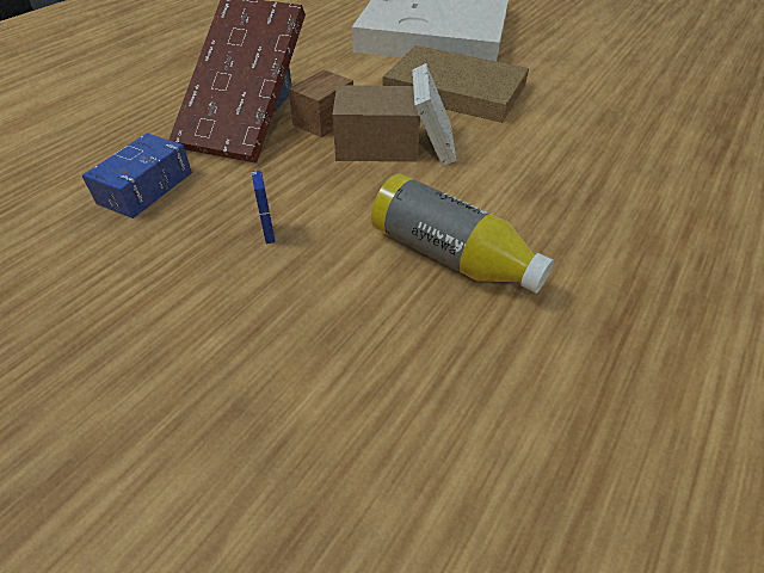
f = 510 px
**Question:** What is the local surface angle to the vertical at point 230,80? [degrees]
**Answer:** roughly 60 deg

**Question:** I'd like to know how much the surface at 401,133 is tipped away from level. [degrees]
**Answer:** roughly 90 deg

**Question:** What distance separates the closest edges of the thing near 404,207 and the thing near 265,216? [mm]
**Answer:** roughly 90 mm

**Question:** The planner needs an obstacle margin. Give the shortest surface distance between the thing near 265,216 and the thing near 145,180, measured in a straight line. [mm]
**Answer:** roughly 118 mm

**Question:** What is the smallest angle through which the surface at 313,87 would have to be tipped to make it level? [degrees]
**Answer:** roughly 0 deg

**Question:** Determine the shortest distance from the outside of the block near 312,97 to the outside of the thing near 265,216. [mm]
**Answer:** roughly 160 mm

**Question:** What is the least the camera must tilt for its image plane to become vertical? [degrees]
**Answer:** roughly 48 deg

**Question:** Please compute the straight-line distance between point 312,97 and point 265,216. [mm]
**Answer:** roughly 193 mm

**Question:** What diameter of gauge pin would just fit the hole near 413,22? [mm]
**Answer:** roughly 45 mm

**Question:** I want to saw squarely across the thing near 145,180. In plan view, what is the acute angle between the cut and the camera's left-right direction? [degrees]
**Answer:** roughly 26 deg

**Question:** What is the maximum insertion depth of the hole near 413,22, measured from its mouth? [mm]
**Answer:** roughly 3 mm

